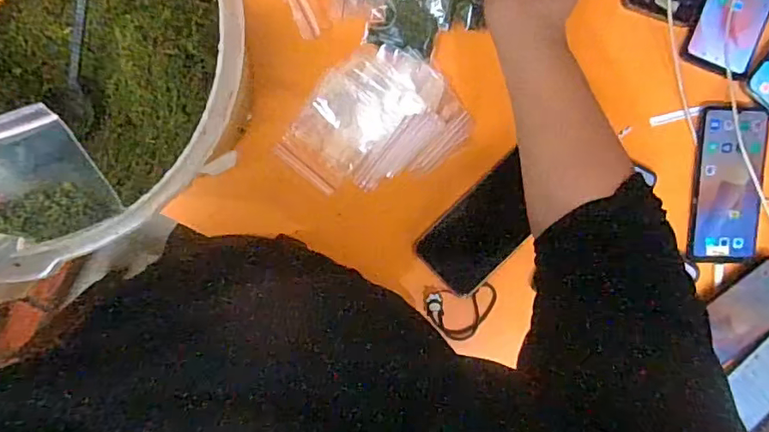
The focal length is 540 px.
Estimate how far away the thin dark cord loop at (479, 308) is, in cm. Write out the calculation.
Opposite edges: (422, 301), (496, 301)
True span: about 7.6 cm
Apparent span = 496 - 422 = 74 px
Depth = focal length * true span / apparent span = 540 * 7.6 / 74 = 55.5 cm
